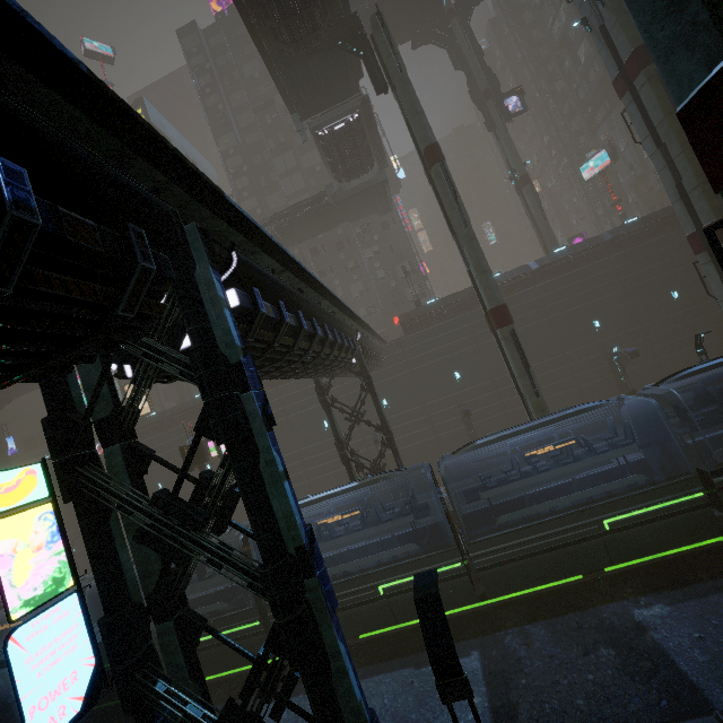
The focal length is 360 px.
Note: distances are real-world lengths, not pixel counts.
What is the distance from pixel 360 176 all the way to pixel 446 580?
31.1 m

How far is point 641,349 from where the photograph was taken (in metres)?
28.3

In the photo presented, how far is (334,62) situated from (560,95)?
4604 cm

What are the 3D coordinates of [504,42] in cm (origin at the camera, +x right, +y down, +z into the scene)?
(2478, -5534, 6269)

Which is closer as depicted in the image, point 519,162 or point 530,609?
point 530,609

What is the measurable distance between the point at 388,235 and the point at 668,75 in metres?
40.9

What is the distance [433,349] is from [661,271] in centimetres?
1850

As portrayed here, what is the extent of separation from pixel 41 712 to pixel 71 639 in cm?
68

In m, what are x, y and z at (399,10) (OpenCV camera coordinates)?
(3.57, -33.11, 34.12)

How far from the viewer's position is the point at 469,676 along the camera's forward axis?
11477mm

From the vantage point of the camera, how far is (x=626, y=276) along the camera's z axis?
28672 millimetres

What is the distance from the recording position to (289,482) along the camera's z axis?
5.83 m

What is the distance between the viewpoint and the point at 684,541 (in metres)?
12.2

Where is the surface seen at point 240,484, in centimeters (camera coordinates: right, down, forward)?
(-164, 165, 487)

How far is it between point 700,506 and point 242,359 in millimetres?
15286

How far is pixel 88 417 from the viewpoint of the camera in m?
5.39

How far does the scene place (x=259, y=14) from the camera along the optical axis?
19219 millimetres

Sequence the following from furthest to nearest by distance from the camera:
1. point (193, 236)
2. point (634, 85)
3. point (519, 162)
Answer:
point (519, 162)
point (634, 85)
point (193, 236)

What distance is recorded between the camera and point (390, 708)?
11.4 m

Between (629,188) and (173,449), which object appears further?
(629,188)

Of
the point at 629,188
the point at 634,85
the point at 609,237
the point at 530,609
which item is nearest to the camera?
the point at 530,609

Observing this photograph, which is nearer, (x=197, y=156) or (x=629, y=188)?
(x=629, y=188)

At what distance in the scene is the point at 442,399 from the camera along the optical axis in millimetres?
30703
